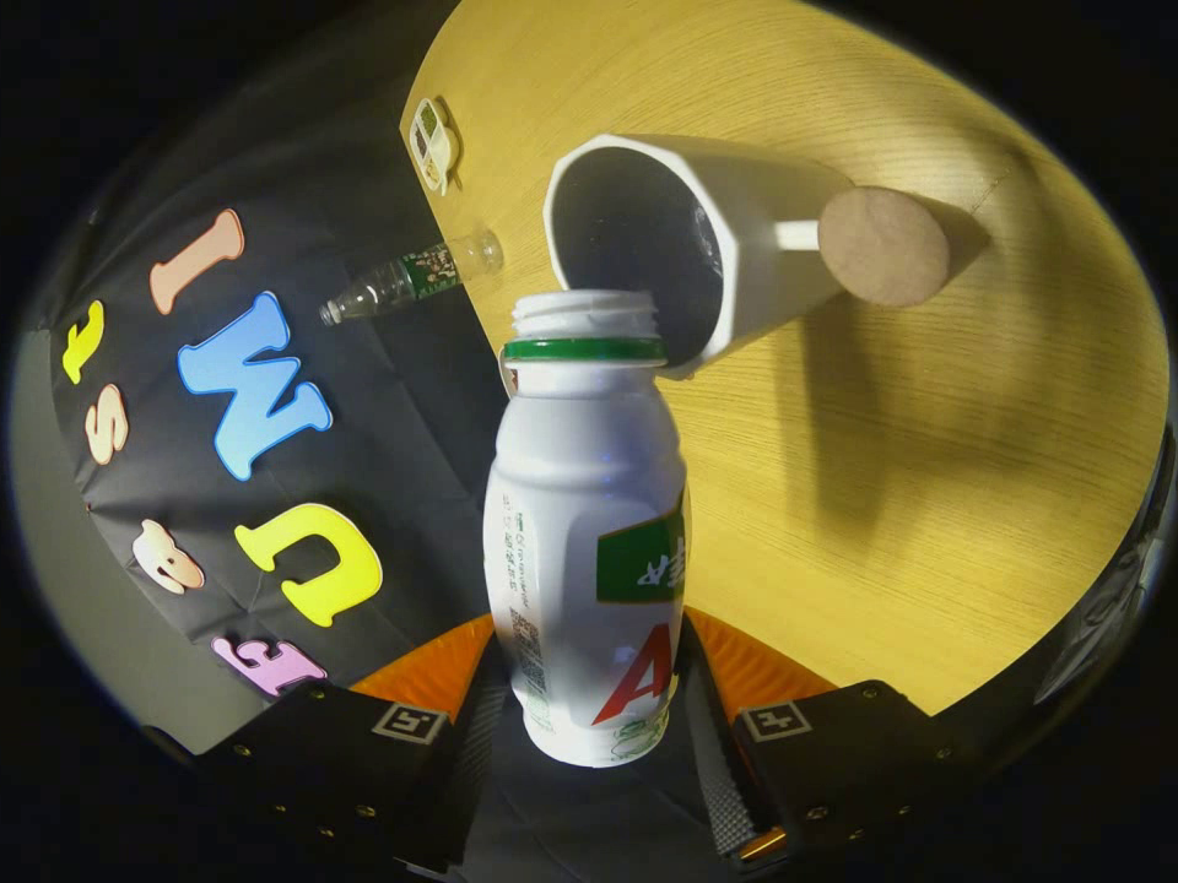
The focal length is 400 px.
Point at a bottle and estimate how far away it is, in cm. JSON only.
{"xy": [587, 500], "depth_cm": 8.2}
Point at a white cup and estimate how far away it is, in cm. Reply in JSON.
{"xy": [620, 259], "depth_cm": 13.5}
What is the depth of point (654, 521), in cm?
8.7
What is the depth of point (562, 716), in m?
0.095
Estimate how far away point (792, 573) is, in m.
0.278
